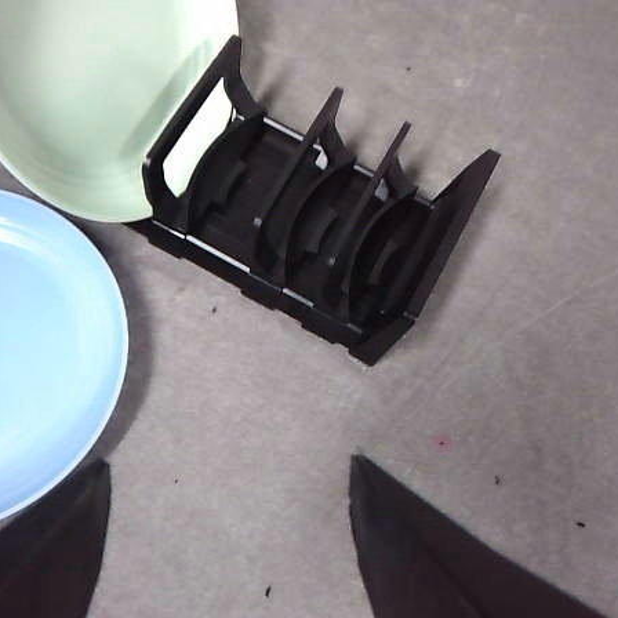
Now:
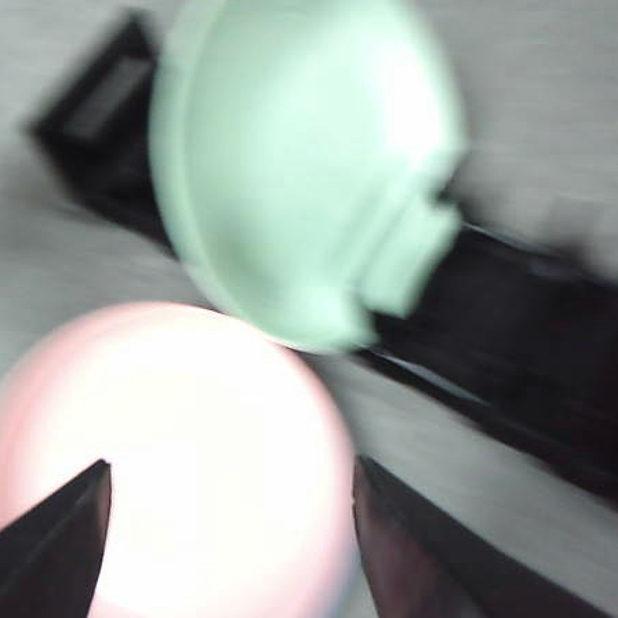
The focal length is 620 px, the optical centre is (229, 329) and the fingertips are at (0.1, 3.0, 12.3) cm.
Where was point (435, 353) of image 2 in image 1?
[210, 229]
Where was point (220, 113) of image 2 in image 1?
out of view
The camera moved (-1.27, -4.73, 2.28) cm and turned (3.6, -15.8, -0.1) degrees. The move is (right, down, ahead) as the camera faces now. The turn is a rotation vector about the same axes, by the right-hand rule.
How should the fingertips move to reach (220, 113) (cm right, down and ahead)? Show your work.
In image 1: out of view, so can't triangulate
Estimated depth ≈ 31.1 cm
Right of the camera = (x − centre x) × depth / focal length = (220 − 229) × 31.1 / 620 = -0.5 cm
Down from the camera = (y − centre y) × depth / focal length = (113 − 329) × 31.1 / 620 = -10.8 cm
Offset = (right, down, depth) − fingertips = (-0.5, -10.8, 31.1) − (0.1, 3.0, 12.3) = (-0.6, -13.8, 18.8) cm
Would closing now pinch that exact spot? no
